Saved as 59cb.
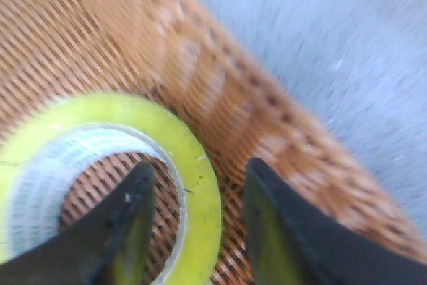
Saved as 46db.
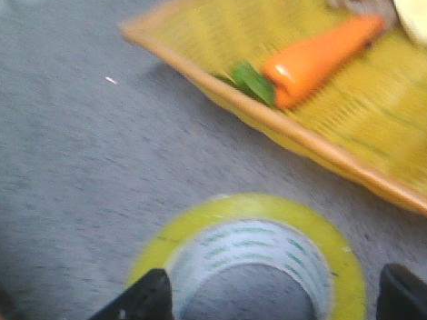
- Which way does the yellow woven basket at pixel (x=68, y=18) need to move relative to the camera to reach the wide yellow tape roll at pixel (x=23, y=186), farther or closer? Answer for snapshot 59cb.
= closer
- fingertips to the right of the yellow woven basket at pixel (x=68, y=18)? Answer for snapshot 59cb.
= yes
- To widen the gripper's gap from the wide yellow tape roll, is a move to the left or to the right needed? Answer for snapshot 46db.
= right
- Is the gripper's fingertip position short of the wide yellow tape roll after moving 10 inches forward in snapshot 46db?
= no
